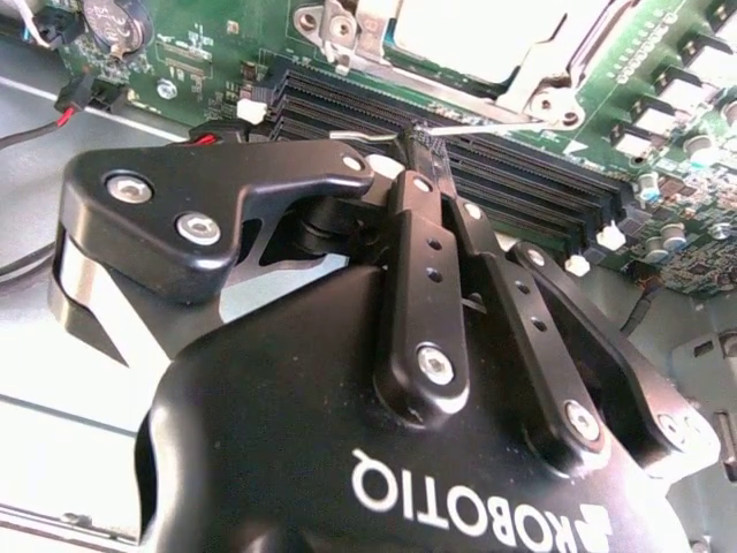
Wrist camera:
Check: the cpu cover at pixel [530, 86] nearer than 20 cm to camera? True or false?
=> true
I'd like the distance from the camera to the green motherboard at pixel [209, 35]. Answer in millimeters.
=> 159 mm
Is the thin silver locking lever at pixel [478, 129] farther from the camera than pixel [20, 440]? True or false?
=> true
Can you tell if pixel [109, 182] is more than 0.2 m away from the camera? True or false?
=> false
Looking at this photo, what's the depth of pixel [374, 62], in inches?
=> 5.9 in
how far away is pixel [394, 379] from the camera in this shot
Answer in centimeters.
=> 6.0 cm
